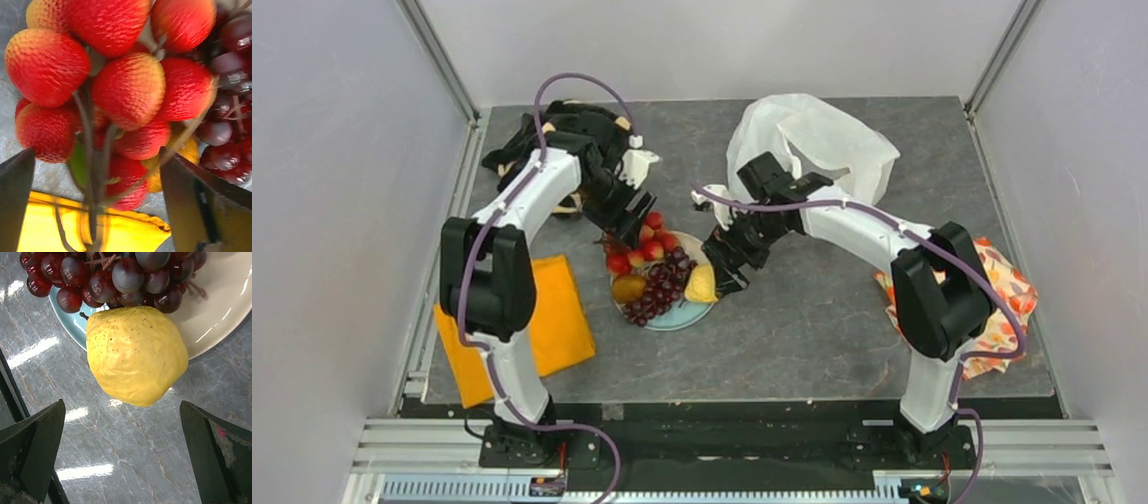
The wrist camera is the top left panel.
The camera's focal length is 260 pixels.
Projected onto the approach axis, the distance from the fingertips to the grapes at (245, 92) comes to 4cm.
